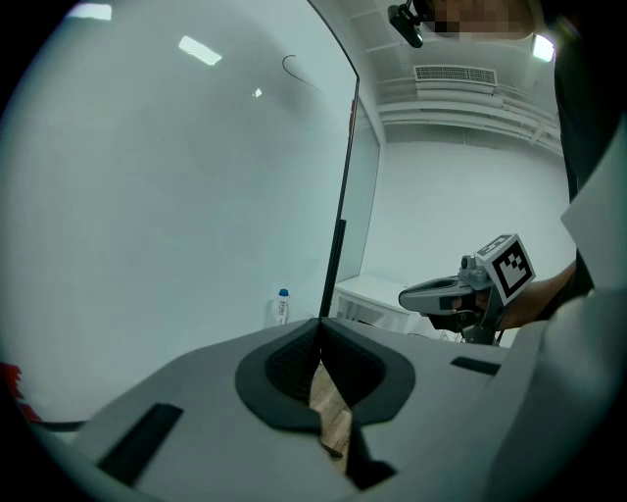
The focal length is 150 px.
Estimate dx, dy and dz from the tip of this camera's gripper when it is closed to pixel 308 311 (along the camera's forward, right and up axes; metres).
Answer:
(0.244, -0.026, -0.101)

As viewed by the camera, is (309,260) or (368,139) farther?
(368,139)

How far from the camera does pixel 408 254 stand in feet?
4.97

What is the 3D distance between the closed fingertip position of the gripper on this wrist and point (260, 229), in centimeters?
15.1

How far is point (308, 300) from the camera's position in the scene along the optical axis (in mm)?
347

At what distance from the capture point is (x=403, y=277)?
1532 millimetres

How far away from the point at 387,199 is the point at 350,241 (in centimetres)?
82.5

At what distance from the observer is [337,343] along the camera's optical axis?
83 millimetres

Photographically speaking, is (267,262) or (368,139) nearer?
(267,262)

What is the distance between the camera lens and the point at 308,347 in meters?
0.09

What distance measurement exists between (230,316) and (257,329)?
0.07m

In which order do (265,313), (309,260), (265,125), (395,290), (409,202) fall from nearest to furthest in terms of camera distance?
(265,125), (265,313), (309,260), (395,290), (409,202)

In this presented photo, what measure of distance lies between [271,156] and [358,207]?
49.14 inches

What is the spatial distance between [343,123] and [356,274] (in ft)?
4.86

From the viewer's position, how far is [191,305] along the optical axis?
0.446ft

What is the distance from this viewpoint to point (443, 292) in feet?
0.51

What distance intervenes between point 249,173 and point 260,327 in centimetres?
24.4

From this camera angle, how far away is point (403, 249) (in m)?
1.54

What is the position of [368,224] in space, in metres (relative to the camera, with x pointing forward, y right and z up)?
(1.695, 0.639, 0.307)

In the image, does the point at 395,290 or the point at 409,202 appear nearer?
the point at 395,290

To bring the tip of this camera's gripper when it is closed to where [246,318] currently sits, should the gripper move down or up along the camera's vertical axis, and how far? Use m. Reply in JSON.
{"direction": "down", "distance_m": 0.053}

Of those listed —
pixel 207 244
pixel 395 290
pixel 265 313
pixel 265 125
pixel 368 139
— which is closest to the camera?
pixel 207 244

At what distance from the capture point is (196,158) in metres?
0.11

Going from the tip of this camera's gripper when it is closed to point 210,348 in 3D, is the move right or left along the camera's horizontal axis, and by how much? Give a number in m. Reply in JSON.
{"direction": "left", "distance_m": 0.063}

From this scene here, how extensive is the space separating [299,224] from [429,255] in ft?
5.67

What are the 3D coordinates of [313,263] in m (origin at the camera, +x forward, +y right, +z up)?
(0.334, -0.005, -0.031)

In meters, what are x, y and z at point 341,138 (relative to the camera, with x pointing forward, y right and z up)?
(0.338, 0.070, 0.297)
